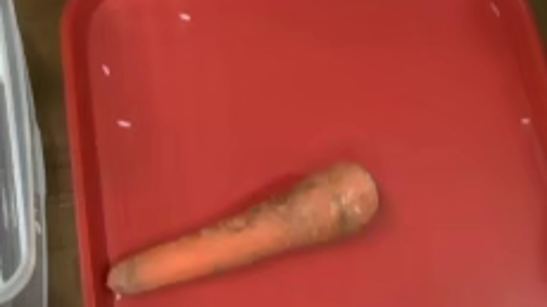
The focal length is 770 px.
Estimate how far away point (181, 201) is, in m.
0.42
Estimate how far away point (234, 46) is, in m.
0.46
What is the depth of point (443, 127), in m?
0.47
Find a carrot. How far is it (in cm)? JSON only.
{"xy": [324, 210], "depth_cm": 39.7}
